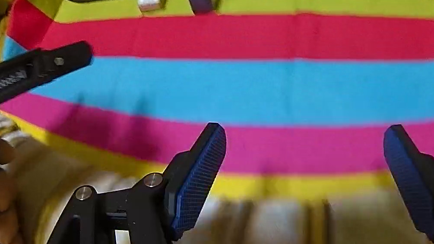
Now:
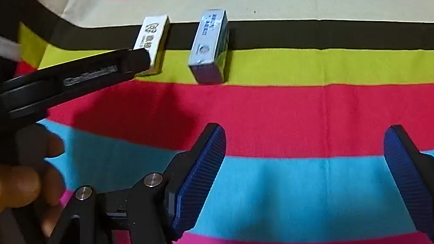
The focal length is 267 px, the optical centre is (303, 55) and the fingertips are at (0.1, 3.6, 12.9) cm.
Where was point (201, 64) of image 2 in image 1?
out of view
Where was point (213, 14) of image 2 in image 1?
out of view
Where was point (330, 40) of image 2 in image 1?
out of view
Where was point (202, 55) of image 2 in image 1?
out of view
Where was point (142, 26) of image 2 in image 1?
out of view
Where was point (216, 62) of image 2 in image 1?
out of view
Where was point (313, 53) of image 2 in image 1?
out of view
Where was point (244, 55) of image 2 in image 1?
out of view
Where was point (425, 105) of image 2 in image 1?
[380, 32]
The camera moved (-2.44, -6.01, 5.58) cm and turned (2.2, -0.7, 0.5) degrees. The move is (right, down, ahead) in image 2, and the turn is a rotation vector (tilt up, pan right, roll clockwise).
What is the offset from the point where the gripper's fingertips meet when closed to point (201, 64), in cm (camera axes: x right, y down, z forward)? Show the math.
Match in image 1: out of view, so can't triangulate
Depth by eye ≈ 20.9 cm
Right of the camera ≈ -8.4 cm
Down from the camera ≈ 0.8 cm
Offset = (right, down, depth) - fingertips = (-8.4, 0.8, 20.9) - (0.1, 3.6, 12.9) = (-8.5, -2.8, 8.0) cm
Between the fingers? no
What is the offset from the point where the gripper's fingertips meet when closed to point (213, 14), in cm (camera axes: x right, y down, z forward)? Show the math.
Match in image 1: out of view, so can't triangulate
Depth by eye ≈ 24.7 cm
Right of the camera ≈ -8.7 cm
Down from the camera ≈ -4.0 cm
Offset = (right, down, depth) - fingertips = (-8.7, -4.0, 24.7) - (0.1, 3.6, 12.9) = (-8.8, -7.6, 11.8) cm
Between the fingers? no
